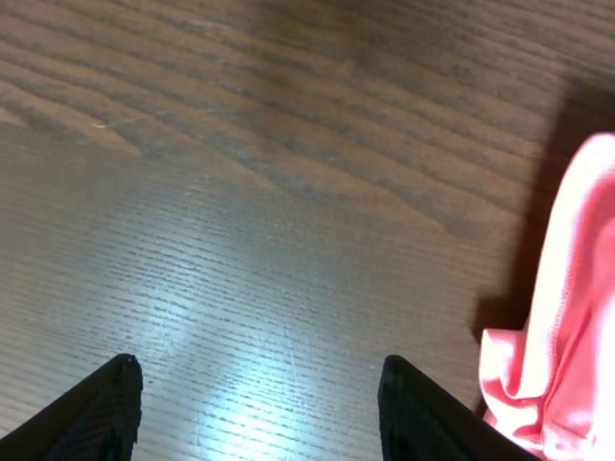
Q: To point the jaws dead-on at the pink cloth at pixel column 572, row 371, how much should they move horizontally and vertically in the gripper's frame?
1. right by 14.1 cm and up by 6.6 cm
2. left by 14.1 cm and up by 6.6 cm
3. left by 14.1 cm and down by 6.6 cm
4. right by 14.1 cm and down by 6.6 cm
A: 4
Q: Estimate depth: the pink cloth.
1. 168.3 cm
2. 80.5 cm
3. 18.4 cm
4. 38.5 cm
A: 3
